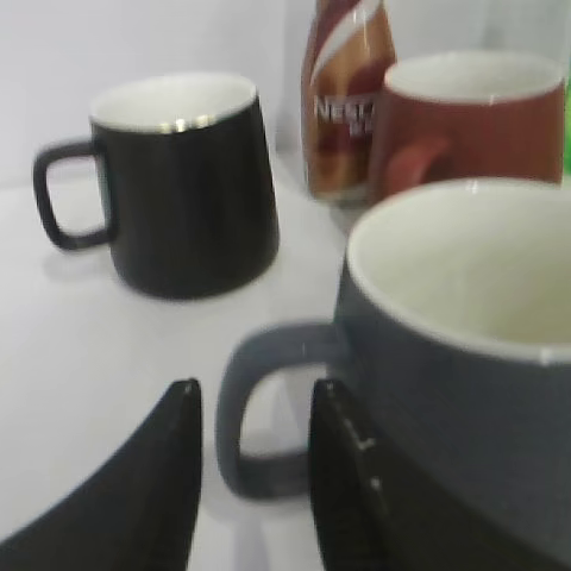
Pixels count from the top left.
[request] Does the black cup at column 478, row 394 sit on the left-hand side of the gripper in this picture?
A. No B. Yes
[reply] A. No
